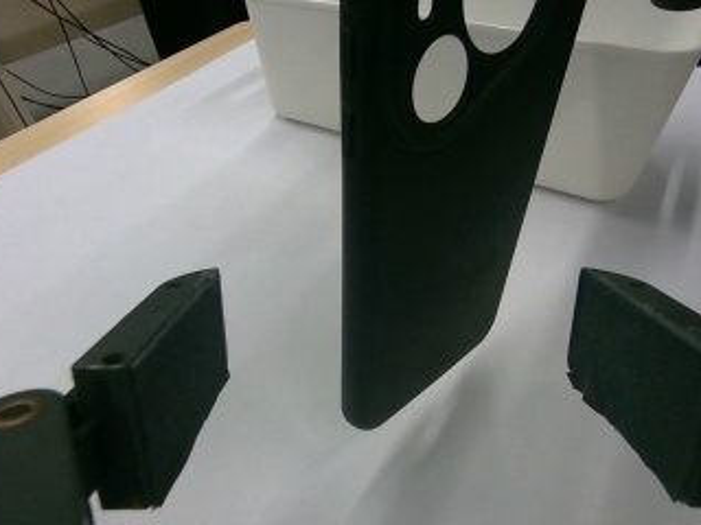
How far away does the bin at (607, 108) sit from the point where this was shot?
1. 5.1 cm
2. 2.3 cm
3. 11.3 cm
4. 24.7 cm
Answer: 4
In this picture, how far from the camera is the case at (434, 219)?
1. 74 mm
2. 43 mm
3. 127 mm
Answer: 3
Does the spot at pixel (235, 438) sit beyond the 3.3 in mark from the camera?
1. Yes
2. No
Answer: 1
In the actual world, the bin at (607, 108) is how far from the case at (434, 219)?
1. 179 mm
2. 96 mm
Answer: 1
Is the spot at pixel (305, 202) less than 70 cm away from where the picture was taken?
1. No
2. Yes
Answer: 2
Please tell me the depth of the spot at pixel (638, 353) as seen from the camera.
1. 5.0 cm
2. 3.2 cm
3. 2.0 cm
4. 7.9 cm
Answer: 4
